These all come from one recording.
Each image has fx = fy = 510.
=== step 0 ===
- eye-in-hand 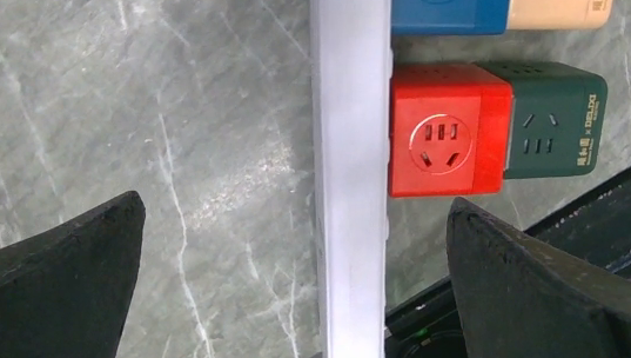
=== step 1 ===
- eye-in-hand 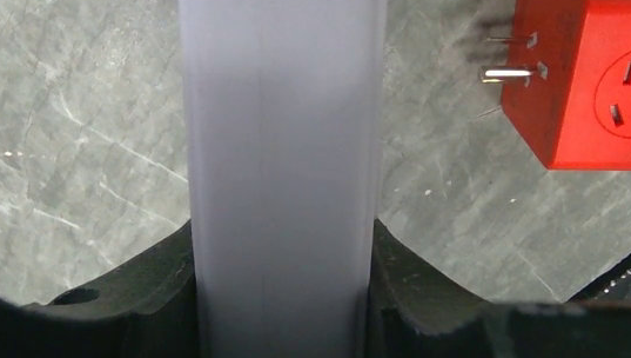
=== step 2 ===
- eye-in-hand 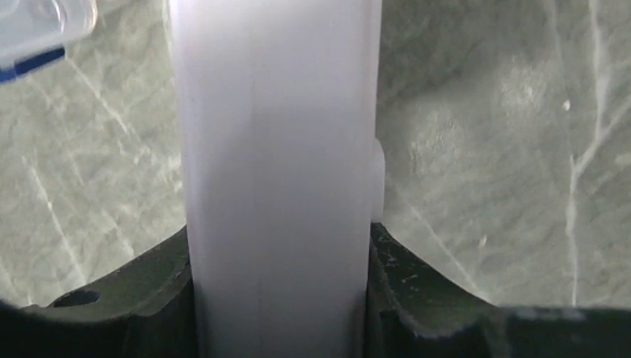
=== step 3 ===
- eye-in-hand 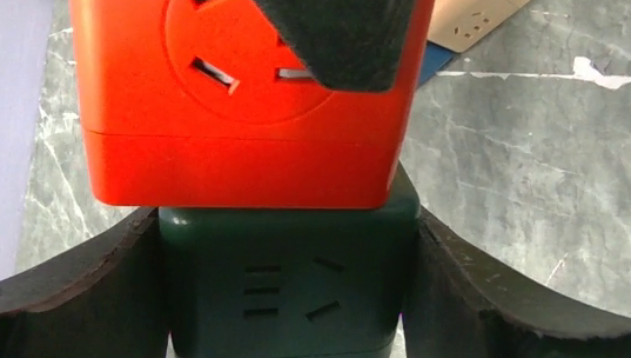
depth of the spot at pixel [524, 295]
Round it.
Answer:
8 centimetres
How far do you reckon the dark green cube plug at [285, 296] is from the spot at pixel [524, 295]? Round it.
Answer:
5 centimetres
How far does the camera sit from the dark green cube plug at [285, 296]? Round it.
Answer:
11 centimetres
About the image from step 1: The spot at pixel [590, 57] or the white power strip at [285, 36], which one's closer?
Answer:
the white power strip at [285, 36]
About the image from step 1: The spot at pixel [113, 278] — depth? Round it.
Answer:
9 centimetres
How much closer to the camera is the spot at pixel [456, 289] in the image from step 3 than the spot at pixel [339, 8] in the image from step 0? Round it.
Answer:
12 centimetres
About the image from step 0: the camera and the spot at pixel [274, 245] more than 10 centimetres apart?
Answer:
yes
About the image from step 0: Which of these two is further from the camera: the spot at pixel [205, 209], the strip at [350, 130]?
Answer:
the spot at pixel [205, 209]
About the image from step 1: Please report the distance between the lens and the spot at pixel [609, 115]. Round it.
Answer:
16 centimetres
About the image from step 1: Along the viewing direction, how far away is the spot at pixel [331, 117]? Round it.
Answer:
7 centimetres
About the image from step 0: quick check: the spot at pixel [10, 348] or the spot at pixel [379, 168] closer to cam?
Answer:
the spot at pixel [10, 348]
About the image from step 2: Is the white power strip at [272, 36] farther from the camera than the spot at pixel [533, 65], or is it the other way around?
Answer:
the spot at pixel [533, 65]
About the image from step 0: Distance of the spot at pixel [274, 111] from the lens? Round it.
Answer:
30 centimetres
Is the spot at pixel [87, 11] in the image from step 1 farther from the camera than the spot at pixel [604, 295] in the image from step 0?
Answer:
yes
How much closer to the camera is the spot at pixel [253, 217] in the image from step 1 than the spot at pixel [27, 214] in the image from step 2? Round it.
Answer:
17 centimetres
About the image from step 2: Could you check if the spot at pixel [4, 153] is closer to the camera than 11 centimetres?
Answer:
no
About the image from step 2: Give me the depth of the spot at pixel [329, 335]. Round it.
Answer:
9 centimetres
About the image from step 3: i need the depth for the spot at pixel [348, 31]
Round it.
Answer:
8 centimetres
